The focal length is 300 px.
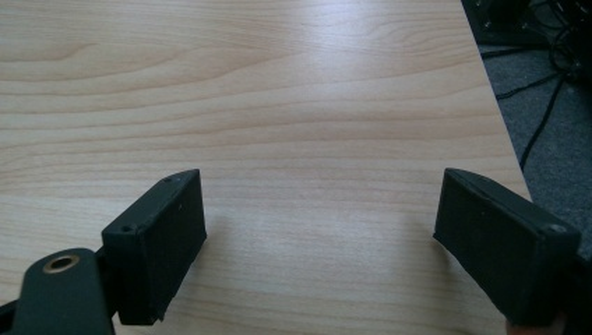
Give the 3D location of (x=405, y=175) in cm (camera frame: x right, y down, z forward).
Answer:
(4.3, 0.3, 11.8)

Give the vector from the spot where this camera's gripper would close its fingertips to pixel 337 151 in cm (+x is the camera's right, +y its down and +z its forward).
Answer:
(0.8, -1.3, 1.1)

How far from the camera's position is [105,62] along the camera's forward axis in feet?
0.490

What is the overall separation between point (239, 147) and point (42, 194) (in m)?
0.076

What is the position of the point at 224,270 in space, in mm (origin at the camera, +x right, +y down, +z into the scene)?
(-24, 34, 100)

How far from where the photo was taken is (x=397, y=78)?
0.143 m

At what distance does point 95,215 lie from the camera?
0.109 meters

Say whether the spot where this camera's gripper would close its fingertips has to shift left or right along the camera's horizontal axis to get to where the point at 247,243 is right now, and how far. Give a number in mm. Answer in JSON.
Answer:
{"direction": "left", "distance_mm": 25}

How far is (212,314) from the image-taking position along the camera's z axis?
0.094 m

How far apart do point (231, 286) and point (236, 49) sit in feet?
0.373

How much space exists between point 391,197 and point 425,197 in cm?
1.3

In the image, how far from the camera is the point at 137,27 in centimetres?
16.3

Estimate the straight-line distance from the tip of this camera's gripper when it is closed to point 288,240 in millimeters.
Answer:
23

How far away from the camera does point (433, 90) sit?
0.458 feet

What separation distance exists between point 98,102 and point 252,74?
7.0cm

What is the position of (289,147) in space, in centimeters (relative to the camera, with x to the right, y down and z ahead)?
(-0.2, -0.8, 12.4)

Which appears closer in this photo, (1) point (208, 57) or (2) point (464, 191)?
(2) point (464, 191)

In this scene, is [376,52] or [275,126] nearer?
[275,126]

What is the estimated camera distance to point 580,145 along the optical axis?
100.5cm

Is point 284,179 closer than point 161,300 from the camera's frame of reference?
No

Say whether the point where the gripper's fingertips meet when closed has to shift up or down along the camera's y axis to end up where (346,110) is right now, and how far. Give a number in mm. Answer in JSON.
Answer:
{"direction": "up", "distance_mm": 31}

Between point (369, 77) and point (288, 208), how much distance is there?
0.076 metres

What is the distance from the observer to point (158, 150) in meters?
0.124

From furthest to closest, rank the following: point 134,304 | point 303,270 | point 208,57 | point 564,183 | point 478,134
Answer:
point 564,183 → point 208,57 → point 478,134 → point 303,270 → point 134,304

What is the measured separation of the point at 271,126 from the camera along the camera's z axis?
13.0 cm

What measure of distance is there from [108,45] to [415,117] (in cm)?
15.6

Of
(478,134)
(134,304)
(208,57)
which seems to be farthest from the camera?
(208,57)
